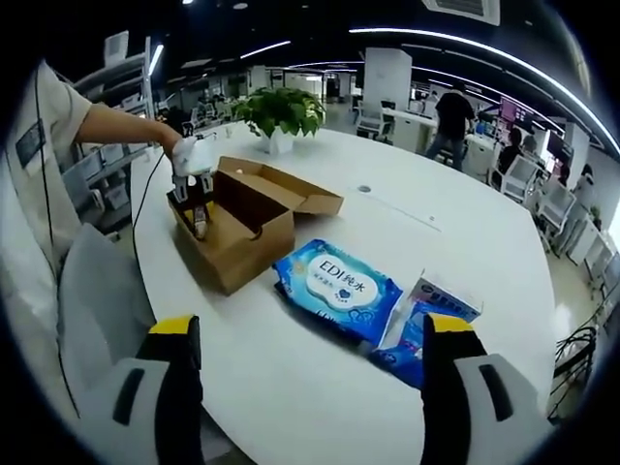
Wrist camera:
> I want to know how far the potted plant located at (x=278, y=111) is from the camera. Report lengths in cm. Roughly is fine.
Approximately 67 cm
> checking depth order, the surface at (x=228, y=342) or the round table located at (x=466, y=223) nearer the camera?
The surface at (x=228, y=342)
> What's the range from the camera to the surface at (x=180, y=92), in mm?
Approximately 4152 mm
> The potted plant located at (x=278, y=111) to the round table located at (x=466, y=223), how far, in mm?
Approximately 740 mm
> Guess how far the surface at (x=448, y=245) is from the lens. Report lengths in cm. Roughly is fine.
Approximately 39 cm
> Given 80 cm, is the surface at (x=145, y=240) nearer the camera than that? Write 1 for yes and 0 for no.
1
